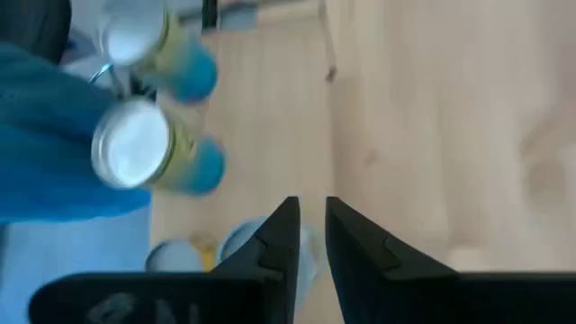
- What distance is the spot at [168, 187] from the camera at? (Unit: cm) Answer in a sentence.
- The spot at [168, 187] appears at a camera distance of 23.3 centimetres.
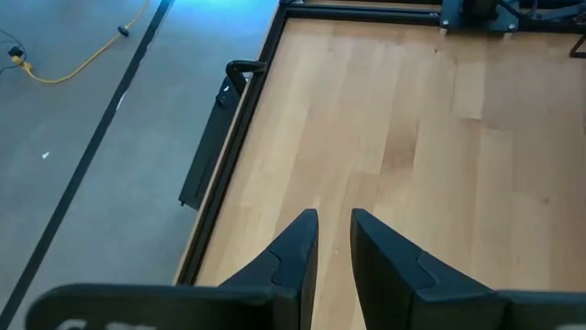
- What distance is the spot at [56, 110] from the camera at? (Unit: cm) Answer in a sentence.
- The spot at [56, 110] appears at a camera distance of 196.6 centimetres.
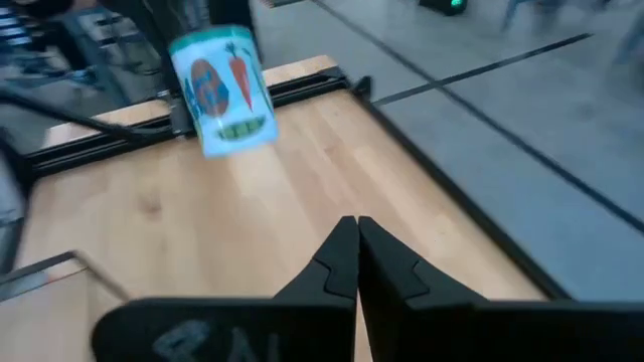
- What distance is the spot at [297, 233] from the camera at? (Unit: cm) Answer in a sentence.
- The spot at [297, 233] appears at a camera distance of 54.4 centimetres.
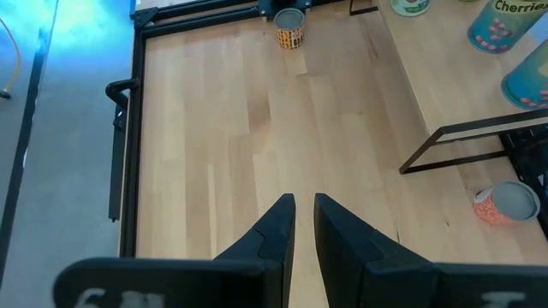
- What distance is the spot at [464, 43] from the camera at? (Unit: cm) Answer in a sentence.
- The spot at [464, 43] appears at a camera distance of 42.8 centimetres.
